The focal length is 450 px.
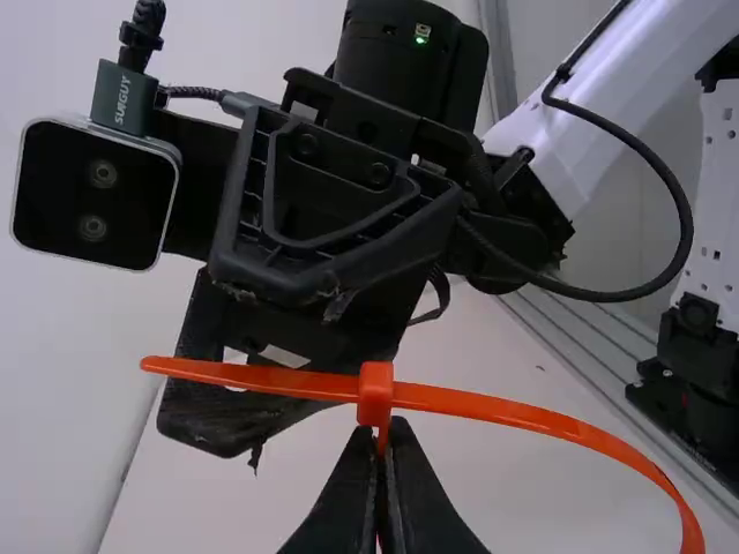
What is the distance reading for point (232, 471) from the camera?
0.634 meters

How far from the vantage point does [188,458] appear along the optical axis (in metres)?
0.680

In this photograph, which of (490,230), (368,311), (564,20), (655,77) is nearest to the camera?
(368,311)

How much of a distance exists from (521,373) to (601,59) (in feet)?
1.647

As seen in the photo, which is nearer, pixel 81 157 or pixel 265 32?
pixel 81 157

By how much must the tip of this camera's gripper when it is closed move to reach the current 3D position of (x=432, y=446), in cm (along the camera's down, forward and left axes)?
(18.0, 49.1, -6.8)

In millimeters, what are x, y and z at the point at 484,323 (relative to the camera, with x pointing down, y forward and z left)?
(76, 810, -188)

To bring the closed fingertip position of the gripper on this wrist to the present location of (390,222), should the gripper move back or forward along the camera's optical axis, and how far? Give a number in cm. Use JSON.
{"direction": "forward", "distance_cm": 1.9}

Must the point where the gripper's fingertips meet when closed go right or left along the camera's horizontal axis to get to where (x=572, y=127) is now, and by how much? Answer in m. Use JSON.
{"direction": "right", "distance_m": 0.104}

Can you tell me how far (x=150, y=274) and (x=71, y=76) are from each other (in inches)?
13.03

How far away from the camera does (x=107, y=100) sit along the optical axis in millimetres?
137

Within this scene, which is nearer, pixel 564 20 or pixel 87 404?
pixel 87 404

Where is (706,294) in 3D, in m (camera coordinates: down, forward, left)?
(0.011, 0.366, -0.268)

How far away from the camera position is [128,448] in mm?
729

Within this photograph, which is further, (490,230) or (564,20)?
(564,20)

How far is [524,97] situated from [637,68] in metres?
0.638

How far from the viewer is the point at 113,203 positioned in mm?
144

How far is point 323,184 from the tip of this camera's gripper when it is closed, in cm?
7.1

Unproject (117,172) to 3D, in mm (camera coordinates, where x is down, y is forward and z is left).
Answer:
(-34, 141, 83)

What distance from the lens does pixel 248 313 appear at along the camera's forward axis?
134mm

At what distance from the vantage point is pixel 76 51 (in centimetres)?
65.5

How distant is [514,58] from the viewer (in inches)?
31.49

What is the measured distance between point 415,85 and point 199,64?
632mm

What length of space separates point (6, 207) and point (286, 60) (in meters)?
0.468

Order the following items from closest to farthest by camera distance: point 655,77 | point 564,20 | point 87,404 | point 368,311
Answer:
point 368,311
point 655,77
point 87,404
point 564,20

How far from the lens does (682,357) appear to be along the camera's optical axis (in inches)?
15.65

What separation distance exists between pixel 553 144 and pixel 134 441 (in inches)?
31.37
